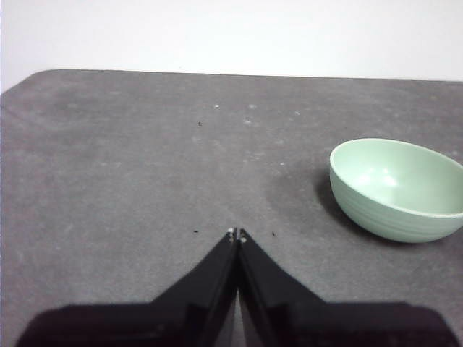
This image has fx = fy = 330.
fingertips—the green bowl at 398,188 distance in centimetres? Reply in plain English.
Straight-line range from the fingertips to the green bowl at 398,188: 30.1 centimeters.
